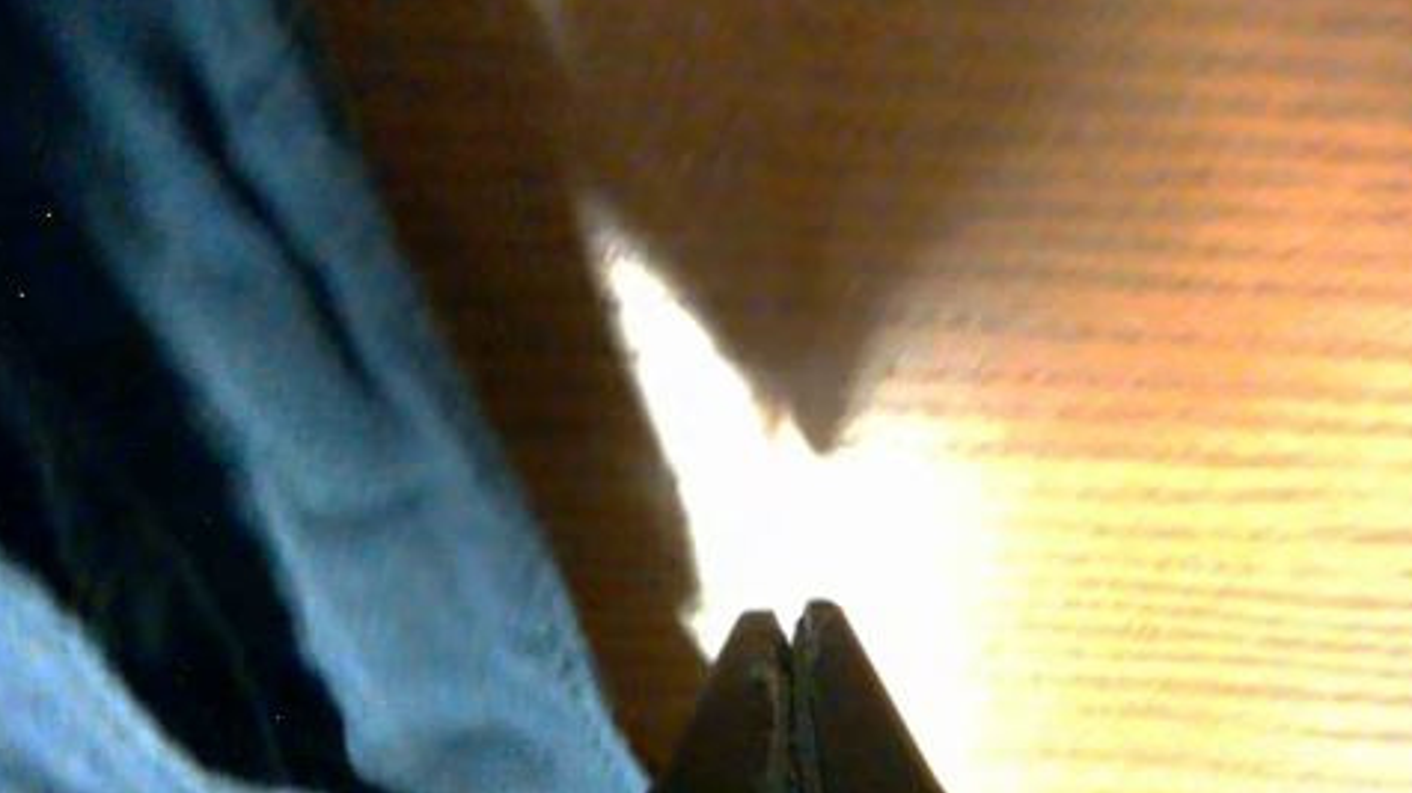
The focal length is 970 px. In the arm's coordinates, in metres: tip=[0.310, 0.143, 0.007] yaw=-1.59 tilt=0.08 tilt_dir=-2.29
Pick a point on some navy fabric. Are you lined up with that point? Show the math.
Navy fabric: pixel (212, 645)
Where the gripper would land: (770, 535)
Error right in the picture ≈ -0.069 m
Error up in the picture ≈ -0.015 m
Picture right, in the arm's axes = (cos(yaw), sin(yaw)) = (cos(-1.59), sin(-1.59)) = (-0.019, -1.000)
Picture up, in the arm's axes = (-sin(yaw), cos(yaw)) = (1.000, -0.019)
Move = error right * picture right + error up * picture up = -0.069 * (-0.019, -1.000) + (-0.015) * (1.000, -0.019) = (-0.014, 0.069) m
New position = tip + move = (0.310, 0.143) + (-0.014, 0.069) = (0.296, 0.212) m
Distance to move = sqrt((-0.014)^2 + 0.069^2) = 0.070 m
Lined up (within 0.02 m)? 0.070 >= 0.02, so no
